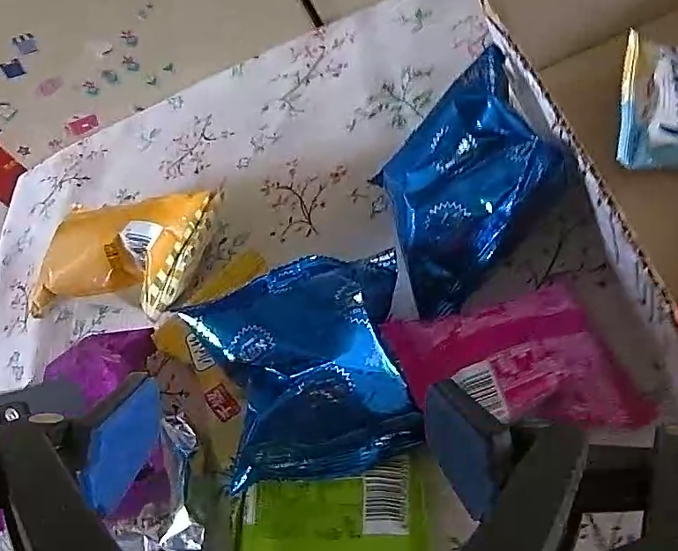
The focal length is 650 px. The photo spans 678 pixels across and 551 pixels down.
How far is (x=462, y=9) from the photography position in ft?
1.206

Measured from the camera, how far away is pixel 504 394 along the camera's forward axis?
8.18 inches

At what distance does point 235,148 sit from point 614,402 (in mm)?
265

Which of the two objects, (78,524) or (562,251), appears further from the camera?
(562,251)

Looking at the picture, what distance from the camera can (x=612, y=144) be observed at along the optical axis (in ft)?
0.870

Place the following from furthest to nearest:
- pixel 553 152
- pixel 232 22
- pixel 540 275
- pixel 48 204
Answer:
pixel 48 204 → pixel 232 22 → pixel 540 275 → pixel 553 152

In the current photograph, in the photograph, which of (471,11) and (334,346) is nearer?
(334,346)

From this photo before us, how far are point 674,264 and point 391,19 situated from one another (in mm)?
243

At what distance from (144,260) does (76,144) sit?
213 mm

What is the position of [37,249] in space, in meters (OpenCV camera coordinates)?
(-0.208, -0.017, 0.420)

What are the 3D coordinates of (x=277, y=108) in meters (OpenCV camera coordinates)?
(-0.037, -0.102, 0.391)

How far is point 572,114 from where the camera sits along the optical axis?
0.280 metres

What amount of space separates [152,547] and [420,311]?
5.66 inches

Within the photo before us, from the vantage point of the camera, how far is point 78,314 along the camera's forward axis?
0.363m

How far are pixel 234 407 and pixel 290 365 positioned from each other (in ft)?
0.187

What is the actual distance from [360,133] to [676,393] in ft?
0.698

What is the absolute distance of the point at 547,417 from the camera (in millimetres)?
210

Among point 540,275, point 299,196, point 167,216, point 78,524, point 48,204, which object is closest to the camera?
point 78,524

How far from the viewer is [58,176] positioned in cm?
45.4

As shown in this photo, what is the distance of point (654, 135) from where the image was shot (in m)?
0.237

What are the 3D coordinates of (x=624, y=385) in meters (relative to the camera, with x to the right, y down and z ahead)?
(0.101, 0.039, 0.214)

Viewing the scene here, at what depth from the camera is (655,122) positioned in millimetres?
240

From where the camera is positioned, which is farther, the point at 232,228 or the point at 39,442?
the point at 232,228
